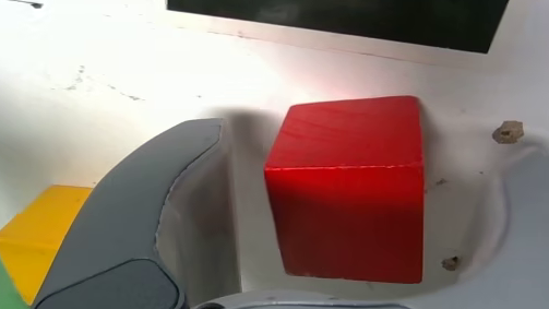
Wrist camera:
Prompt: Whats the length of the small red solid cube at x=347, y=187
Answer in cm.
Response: 5.4 centimeters.

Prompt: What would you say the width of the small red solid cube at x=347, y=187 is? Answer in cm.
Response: 3.8 centimeters.

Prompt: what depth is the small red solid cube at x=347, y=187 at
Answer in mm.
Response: 106 millimeters.

